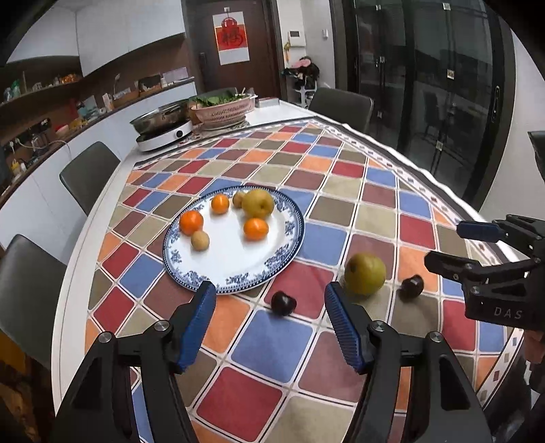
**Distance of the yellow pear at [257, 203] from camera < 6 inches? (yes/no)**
No

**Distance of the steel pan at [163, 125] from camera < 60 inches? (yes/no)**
Yes

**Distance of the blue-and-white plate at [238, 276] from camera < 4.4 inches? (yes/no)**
No

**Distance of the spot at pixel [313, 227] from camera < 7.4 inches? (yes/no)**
No

